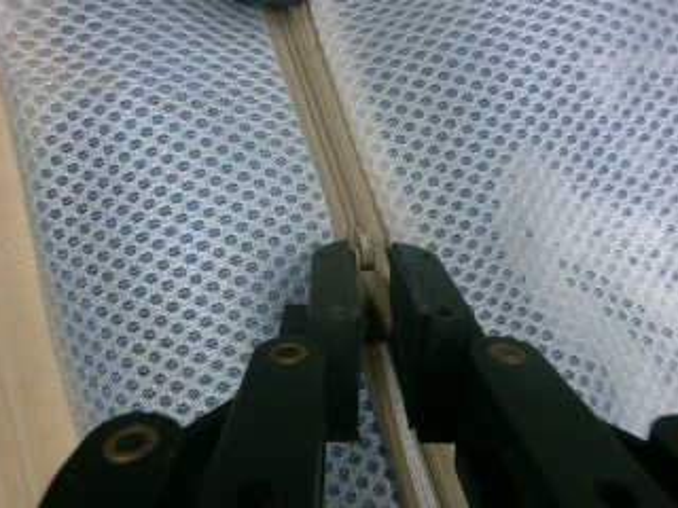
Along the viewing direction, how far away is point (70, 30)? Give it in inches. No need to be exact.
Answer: roughly 4 inches
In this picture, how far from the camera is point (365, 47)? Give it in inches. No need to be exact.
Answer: roughly 4 inches
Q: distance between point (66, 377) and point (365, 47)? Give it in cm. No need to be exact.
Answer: roughly 10 centimetres
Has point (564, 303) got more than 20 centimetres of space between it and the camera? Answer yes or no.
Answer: no
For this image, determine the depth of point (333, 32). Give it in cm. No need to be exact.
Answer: roughly 11 centimetres
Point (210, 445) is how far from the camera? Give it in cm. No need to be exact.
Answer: roughly 6 centimetres
